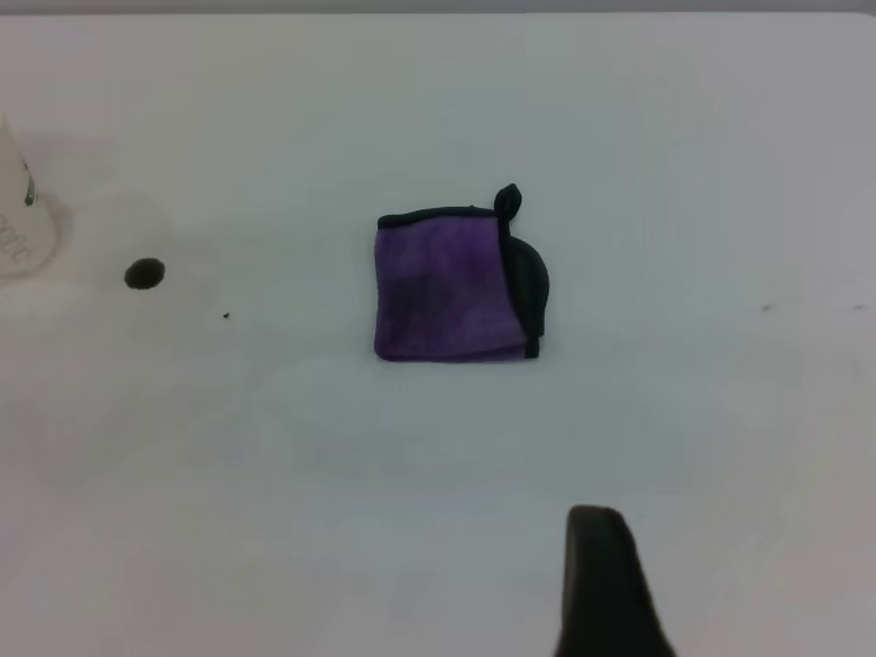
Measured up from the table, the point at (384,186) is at 0mm.
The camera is 477mm above the table.
